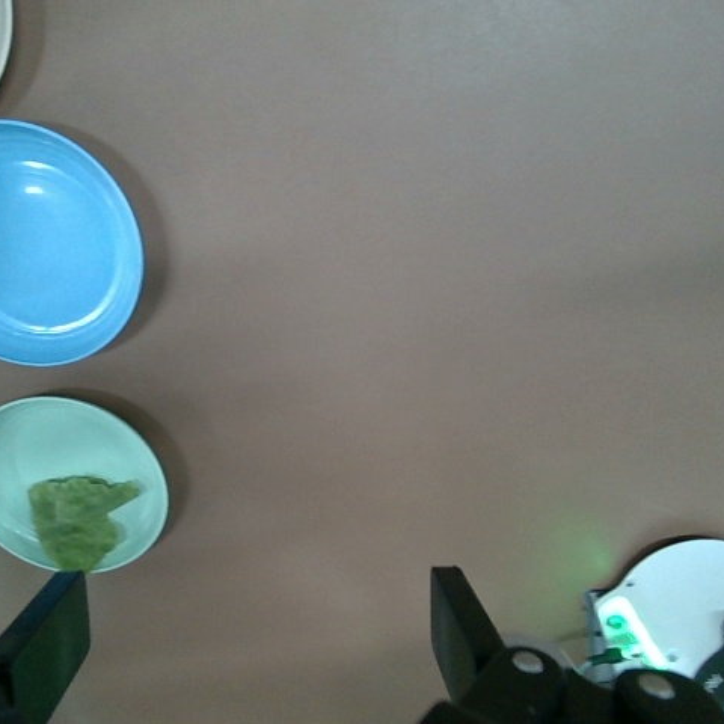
At which pixel can you see an empty blue plate, and how far away, in centimetres?
=> (24, 243), 48 centimetres
Side offset from my fingertips to the dark green lettuce at (79, 521)? A rough figure will do.
=> 19 centimetres left.
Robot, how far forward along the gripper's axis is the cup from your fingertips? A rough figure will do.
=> I don't see the cup anywhere in the frame.
